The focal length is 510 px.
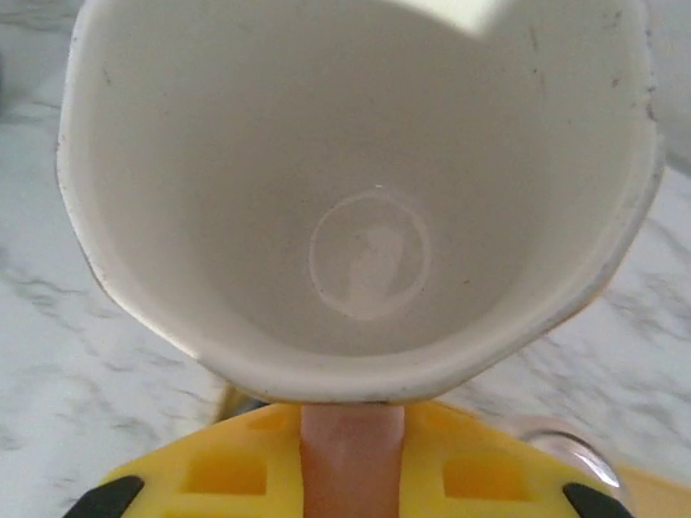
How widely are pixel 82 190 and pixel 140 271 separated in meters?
0.01

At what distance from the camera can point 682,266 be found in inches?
17.30

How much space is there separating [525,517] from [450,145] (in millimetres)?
80

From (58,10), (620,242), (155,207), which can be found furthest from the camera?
(58,10)

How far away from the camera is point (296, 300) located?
125 mm

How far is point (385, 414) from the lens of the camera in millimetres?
76

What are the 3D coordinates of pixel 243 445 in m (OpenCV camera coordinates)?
(-0.015, 0.027, 0.072)

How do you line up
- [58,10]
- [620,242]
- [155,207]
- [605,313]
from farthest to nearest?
1. [605,313]
2. [58,10]
3. [155,207]
4. [620,242]

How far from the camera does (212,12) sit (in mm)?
85

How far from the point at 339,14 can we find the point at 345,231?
5.6 centimetres

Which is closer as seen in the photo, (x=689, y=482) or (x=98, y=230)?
(x=98, y=230)

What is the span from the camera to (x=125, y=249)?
6.5 cm

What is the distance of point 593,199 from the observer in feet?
0.24

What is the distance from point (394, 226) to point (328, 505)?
77 mm

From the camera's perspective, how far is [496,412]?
33.7cm

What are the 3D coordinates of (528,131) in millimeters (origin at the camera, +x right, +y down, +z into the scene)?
(34, -24, 93)

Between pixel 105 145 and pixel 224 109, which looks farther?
pixel 224 109

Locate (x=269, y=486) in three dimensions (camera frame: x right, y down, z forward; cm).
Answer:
(-1.0, 2.8, 6.3)

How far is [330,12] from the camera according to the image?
95 millimetres

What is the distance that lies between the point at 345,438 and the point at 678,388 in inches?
16.36

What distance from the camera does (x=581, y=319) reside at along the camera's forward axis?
1.267 feet

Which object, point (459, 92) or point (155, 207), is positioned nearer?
point (155, 207)
